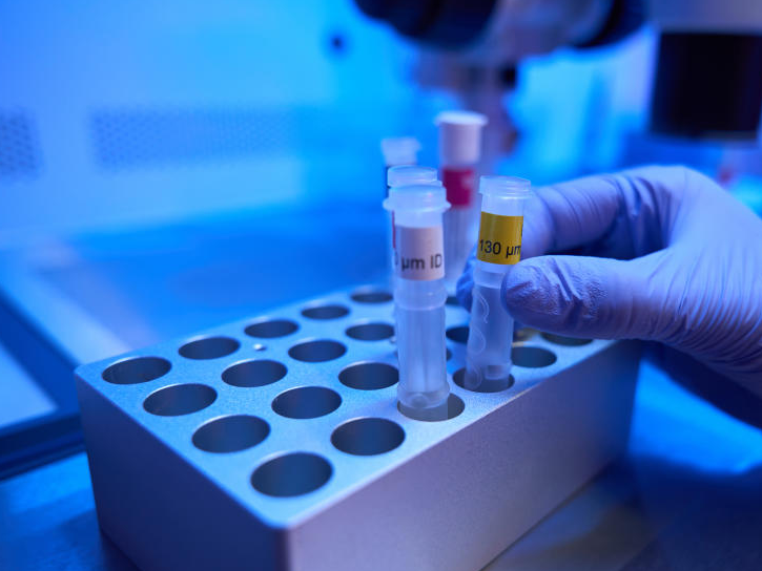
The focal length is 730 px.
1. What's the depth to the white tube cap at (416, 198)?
19.9 centimeters
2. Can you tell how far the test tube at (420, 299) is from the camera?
21.3 centimeters
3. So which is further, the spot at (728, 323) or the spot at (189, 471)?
the spot at (728, 323)
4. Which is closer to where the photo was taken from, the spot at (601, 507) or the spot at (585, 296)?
the spot at (585, 296)
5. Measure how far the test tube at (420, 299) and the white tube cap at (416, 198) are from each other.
3.1 centimeters
